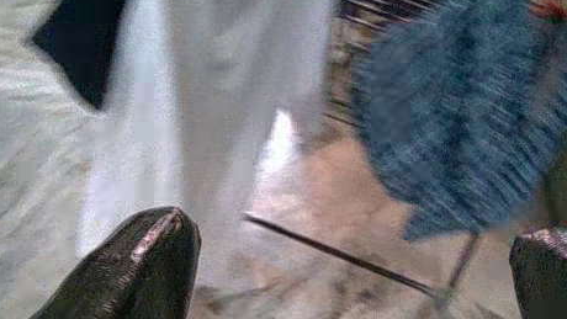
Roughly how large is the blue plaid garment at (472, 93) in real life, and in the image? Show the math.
Actual size ~ 23.0 cm
Edges: (392, 196), (534, 16)
Size in pixels = sqrt((534 - 392)**2 + (196 - 16)**2) = 229 px
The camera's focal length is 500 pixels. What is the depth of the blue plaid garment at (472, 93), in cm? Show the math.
Depth = focal length * actual size / size in pixels = 500 * 23.0 / 229 = 50.2 cm
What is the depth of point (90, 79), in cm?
43.5
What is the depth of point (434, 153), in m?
0.534
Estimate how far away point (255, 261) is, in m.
1.171
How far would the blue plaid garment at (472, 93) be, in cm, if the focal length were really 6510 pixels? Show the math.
Depth = focal length * actual size / size in pixels = 6510 * 23.0 / 229 = 653.8 cm
